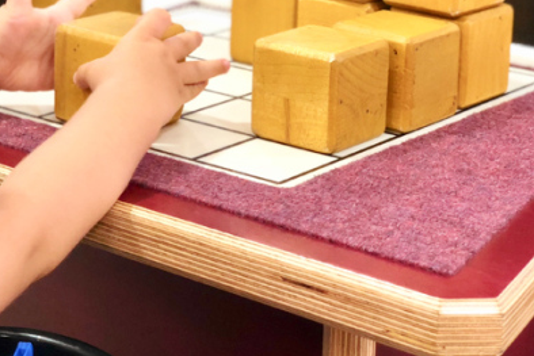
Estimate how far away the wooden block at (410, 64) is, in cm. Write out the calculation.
Edge pixels: (334, 26), (459, 26)
True size ≈ 9.1 cm
Size in the image = 459 - 334 = 125 px
Focal length ≈ 1130 px
Distance = focal length · true size / size in the image = 1130 · 9.1 / 125 = 82.3 cm
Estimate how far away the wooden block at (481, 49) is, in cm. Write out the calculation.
Edge pixels: (482, 9), (485, 101)
True size ≈ 7.1 cm
Size in the image = √((485 - 482)² + (101 - 9)²) = 92 px
Distance = focal length · true size / size in the image = 1130 · 7.1 / 92 = 87.2 cm
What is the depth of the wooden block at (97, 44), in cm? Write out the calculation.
Edge pixels: (56, 118), (178, 24)
True size ≈ 11.6 cm
Size in the image = √((178 - 56)² + (118 - 24)²) = 154 px
Distance = focal length · true size / size in the image = 1130 · 11.6 / 154 = 85.1 cm
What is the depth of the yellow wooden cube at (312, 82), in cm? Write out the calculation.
Edge pixels: (252, 89), (387, 89)
True size ≈ 9.5 cm
Size in the image = 387 - 252 = 135 px
Distance = focal length · true size / size in the image = 1130 · 9.5 / 135 = 79.5 cm
